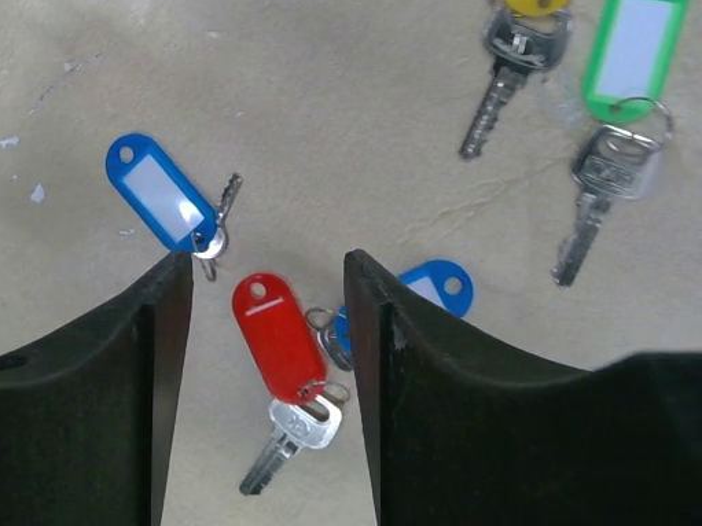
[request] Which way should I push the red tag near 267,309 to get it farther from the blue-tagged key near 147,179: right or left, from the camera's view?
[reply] Right.
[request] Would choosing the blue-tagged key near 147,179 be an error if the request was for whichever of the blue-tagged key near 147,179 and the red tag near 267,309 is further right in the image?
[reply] Yes.
